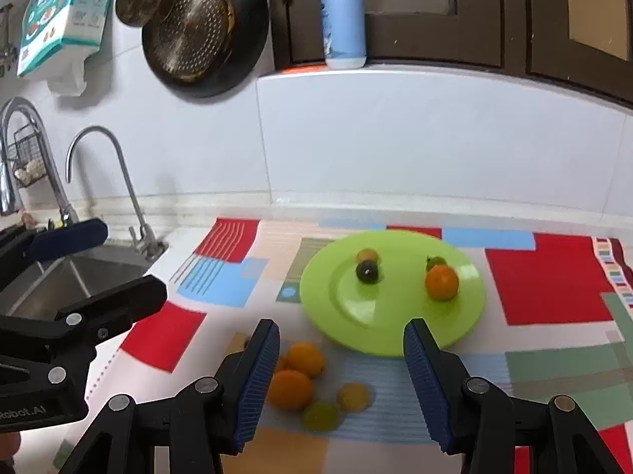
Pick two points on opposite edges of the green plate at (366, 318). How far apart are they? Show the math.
Physical size ~ 21.5 cm
Edges: (299, 293), (484, 293)
Size in the image = 484 - 299 = 185 px
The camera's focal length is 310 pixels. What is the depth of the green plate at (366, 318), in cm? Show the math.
Distance from the camera = focal length * physical size / size in the image = 310 * 21.5 / 185 = 36.0 cm
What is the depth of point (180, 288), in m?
0.378
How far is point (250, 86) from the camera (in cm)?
39.8
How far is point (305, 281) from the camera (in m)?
0.367
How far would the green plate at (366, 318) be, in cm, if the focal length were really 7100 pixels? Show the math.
Distance from the camera = focal length * physical size / size in the image = 7100 * 21.5 / 185 = 825.1 cm
